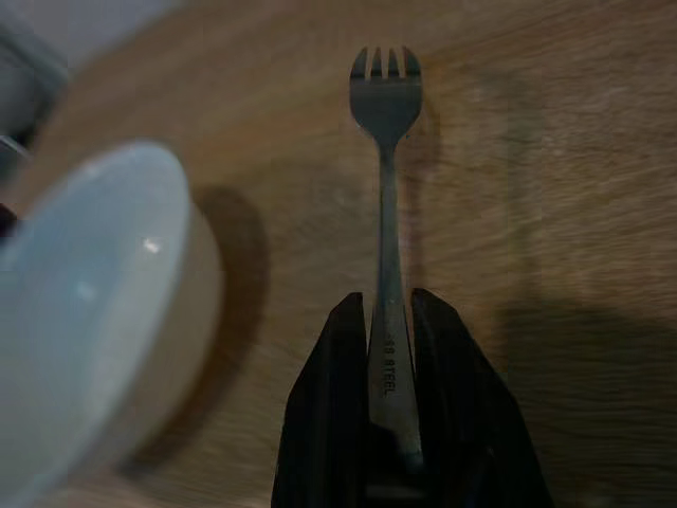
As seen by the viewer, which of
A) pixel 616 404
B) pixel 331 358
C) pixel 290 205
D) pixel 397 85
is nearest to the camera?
pixel 331 358

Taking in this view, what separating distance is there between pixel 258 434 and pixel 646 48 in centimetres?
19.3

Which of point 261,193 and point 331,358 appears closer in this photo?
point 331,358

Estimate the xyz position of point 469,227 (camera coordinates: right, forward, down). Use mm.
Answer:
(45, 148, -7)

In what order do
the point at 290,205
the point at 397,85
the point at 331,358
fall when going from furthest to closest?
the point at 290,205, the point at 397,85, the point at 331,358

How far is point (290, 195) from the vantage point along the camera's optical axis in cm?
20.8

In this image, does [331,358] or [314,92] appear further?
[314,92]

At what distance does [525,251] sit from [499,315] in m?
0.023

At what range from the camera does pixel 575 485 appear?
10.0 cm

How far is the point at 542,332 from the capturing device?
0.121 meters

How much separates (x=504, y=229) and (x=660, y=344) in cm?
5.3

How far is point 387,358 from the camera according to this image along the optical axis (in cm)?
9.0

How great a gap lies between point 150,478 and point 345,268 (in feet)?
0.369

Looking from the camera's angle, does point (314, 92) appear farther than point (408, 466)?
Yes

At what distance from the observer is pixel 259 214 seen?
8.34 inches

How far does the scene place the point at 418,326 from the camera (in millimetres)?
89

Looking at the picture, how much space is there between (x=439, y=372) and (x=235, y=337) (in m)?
0.123

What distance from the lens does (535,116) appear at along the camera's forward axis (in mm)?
158

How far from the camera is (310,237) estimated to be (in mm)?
186

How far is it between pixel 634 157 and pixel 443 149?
0.064 metres

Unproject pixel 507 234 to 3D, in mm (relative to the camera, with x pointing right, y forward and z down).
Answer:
(55, 140, -5)

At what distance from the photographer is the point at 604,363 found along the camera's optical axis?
11.0 cm

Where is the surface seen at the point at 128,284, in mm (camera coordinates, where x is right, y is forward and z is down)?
(-110, 223, 19)
